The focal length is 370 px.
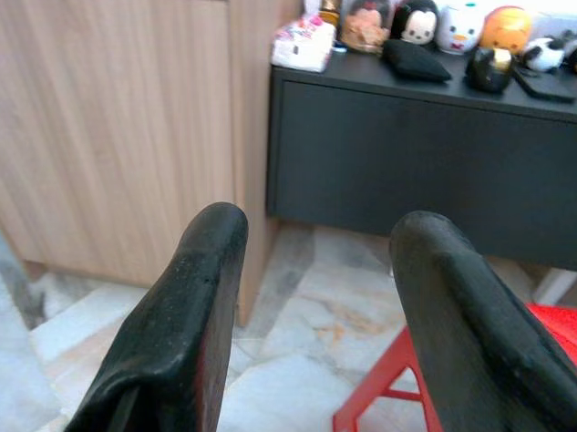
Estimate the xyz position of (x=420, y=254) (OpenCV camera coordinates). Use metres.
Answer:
(0.031, 0.009, 0.086)

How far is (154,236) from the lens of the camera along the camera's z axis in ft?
2.442

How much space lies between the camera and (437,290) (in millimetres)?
76

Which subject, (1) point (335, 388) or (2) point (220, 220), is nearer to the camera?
(2) point (220, 220)

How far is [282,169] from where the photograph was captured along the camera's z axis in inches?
30.82

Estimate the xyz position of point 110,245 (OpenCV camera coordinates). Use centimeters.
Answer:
(-37.8, 6.3, 78.9)

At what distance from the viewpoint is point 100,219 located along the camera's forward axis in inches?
29.19

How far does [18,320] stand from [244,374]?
546mm

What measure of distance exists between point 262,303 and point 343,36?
2.175ft

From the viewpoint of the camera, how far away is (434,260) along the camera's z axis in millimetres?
78

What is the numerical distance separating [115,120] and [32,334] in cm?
57.9

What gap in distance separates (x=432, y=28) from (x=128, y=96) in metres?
0.684

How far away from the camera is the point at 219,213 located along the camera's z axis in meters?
0.099

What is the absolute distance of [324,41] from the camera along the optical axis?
64.4 cm

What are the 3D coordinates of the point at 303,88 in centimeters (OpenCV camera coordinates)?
(2.8, -22.8, 66.2)

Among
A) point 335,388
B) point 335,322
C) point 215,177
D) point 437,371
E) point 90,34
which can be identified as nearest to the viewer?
point 437,371

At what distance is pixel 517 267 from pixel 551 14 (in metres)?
0.681

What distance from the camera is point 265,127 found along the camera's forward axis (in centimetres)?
71.1

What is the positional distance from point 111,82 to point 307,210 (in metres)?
0.460

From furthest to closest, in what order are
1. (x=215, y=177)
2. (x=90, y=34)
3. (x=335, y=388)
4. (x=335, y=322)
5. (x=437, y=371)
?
1. (x=335, y=322)
2. (x=335, y=388)
3. (x=215, y=177)
4. (x=90, y=34)
5. (x=437, y=371)

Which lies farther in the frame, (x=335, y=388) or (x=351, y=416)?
(x=335, y=388)

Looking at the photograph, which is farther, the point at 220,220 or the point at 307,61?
the point at 307,61

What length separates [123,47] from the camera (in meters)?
0.504
